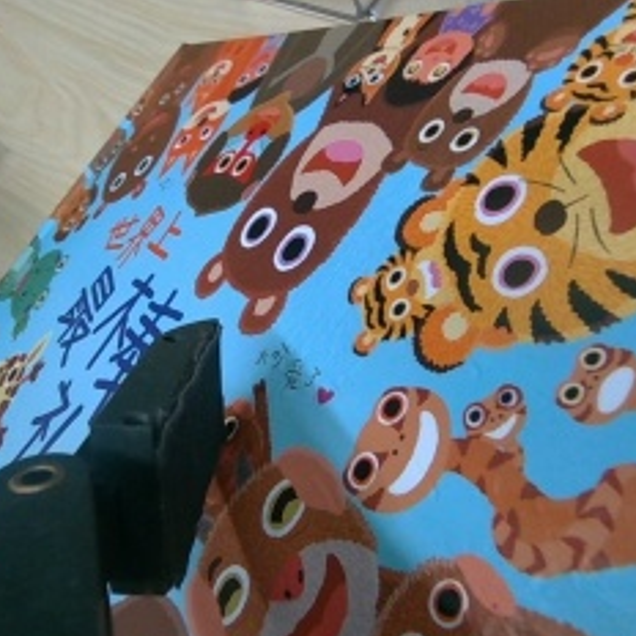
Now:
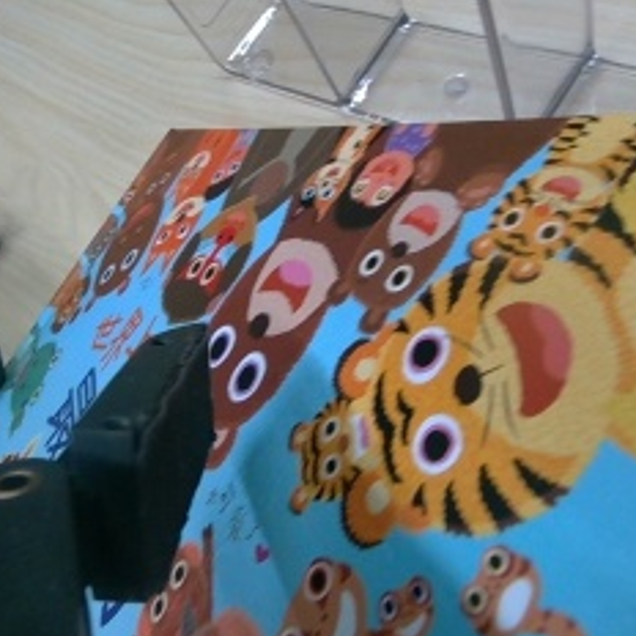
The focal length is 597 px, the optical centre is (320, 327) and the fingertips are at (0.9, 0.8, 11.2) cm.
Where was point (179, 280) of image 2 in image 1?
[206, 176]
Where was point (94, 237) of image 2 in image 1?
[99, 151]
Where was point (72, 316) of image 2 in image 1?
[79, 224]
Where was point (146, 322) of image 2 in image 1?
[169, 218]
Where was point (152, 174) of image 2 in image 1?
[163, 87]
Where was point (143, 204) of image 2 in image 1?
[156, 114]
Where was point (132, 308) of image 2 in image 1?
[151, 208]
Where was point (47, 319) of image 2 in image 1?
[49, 230]
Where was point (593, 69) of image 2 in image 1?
out of view
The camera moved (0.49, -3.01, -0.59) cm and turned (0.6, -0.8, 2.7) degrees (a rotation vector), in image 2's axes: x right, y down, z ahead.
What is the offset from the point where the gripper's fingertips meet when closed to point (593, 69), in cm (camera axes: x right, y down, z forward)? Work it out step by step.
Match in image 1: out of view, so can't triangulate
Estimated depth: about 20.3 cm
Right of the camera: about 9.4 cm
Down from the camera: about -8.9 cm
From the fingertips = (right, down, depth) - fingertips = (9.4, -8.9, 20.3) - (0.9, 0.8, 11.2) = (8.5, -9.7, 9.1) cm
Between the fingers? no
